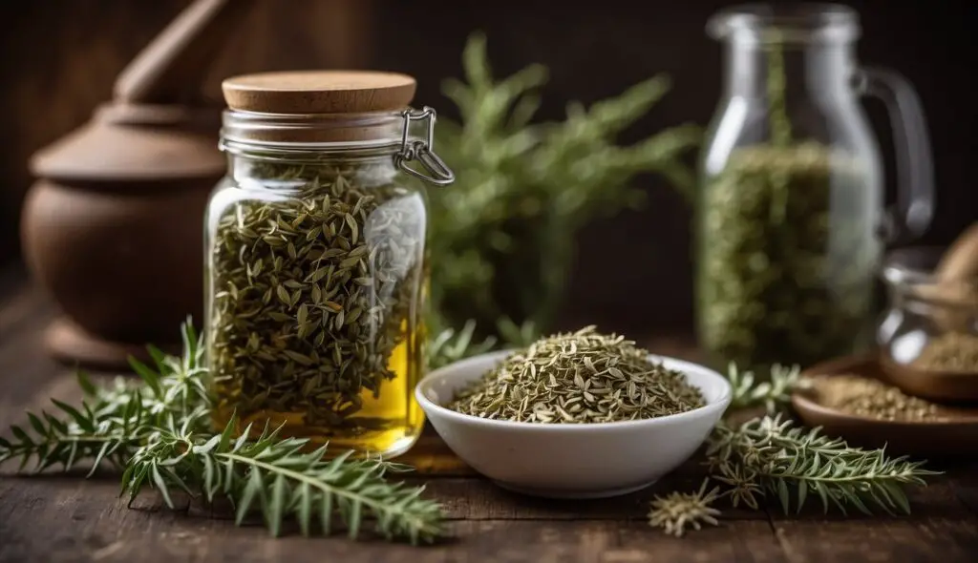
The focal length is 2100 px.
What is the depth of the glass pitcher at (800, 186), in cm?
106.1
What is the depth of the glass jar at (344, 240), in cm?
87.0
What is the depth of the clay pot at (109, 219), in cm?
105.4
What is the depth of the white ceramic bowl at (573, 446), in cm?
83.6
